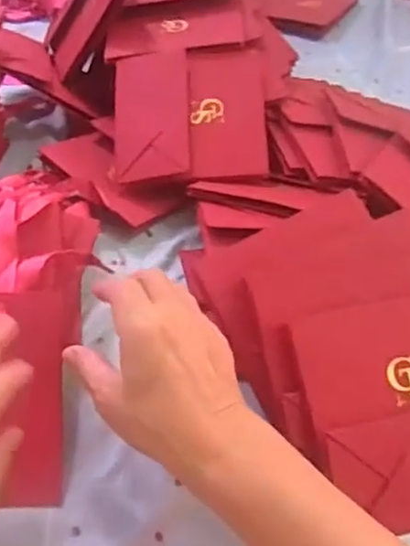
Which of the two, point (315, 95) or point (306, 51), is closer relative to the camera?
point (315, 95)

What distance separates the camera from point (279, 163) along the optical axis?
1.977ft

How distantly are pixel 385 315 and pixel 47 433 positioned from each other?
0.781 feet

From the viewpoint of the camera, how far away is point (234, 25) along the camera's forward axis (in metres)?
0.652

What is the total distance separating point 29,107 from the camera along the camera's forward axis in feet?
2.310

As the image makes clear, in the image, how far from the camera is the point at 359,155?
0.592 metres

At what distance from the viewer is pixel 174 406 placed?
1.073 feet

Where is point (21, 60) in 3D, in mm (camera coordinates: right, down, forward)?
(-201, -231, 655)

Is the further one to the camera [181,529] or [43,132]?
[43,132]

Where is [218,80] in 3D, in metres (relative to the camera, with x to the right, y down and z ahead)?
(0.010, -0.185, 0.610)

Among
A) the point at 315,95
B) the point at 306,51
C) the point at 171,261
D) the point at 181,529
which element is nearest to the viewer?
the point at 181,529

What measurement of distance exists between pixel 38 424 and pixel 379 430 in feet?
0.707

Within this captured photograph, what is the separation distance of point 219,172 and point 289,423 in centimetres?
26.2

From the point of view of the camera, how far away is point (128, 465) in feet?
1.348

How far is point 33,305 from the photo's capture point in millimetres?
419

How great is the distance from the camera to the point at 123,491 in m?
0.399

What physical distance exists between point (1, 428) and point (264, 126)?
1.242ft

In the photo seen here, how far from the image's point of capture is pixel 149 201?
605mm

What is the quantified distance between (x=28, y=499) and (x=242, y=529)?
0.149 m

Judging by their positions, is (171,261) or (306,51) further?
(306,51)

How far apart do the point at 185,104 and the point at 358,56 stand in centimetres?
36.7

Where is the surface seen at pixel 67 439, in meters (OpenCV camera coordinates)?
(-0.095, 0.114, 0.417)

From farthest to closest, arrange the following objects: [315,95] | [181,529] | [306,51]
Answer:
[306,51] → [315,95] → [181,529]
